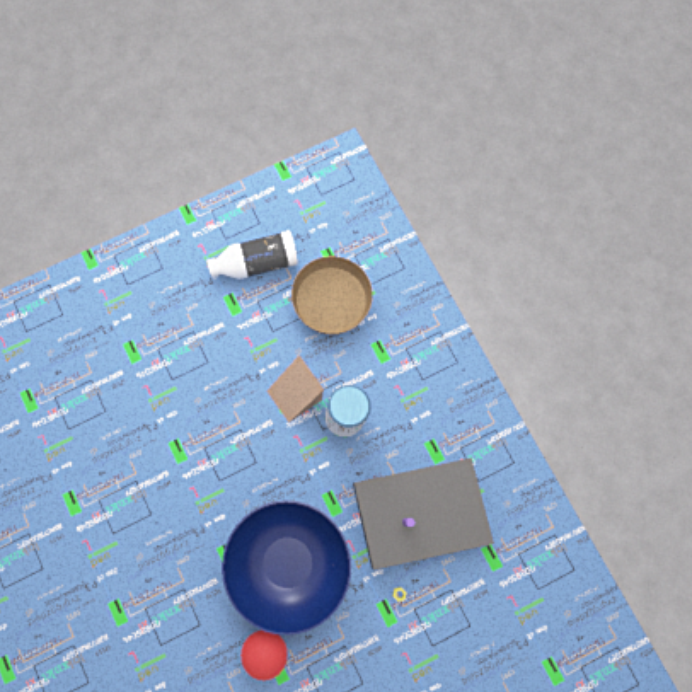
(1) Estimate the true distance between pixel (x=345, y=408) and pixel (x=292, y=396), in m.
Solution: 0.12 metres
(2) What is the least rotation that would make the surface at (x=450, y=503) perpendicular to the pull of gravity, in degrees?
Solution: 0 deg
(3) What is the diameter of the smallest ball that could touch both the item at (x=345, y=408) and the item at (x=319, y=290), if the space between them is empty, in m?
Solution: 0.11 metres
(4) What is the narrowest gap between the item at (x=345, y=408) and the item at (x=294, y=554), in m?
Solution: 0.13 metres
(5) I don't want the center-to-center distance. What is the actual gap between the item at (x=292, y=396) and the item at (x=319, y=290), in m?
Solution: 0.06 metres
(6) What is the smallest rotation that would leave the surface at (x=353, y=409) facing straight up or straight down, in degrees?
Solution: 0 deg
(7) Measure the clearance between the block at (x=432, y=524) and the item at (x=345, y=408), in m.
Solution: 0.08 metres
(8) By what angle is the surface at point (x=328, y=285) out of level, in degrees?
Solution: 0 deg
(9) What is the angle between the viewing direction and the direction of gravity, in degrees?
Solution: 15 deg
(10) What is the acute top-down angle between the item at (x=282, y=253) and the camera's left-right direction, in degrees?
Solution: 16 deg
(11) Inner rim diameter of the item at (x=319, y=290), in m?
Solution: 0.14 metres
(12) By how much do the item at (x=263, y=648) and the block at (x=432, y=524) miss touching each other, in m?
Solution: 0.18 metres
